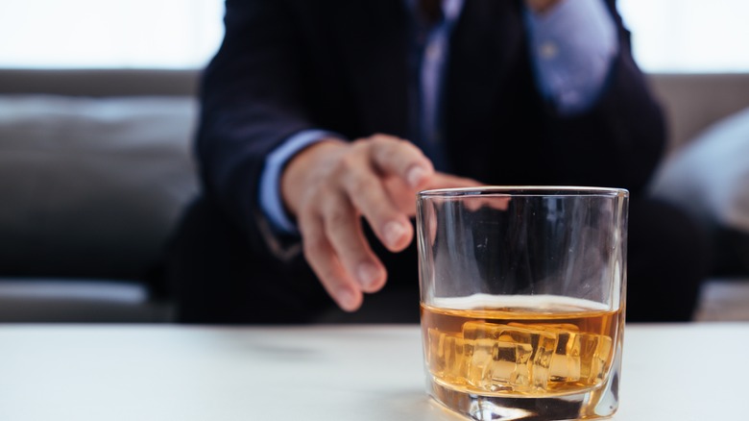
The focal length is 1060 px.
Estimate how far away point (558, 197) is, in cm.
40.6
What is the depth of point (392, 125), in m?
1.04
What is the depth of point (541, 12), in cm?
92.5
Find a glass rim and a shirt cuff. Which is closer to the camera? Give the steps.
Glass rim: at (526, 191), depth ≈ 40.9 cm
Shirt cuff: at (275, 175), depth ≈ 78.5 cm
Compare the depths: 40.9 < 78.5
Answer: glass rim
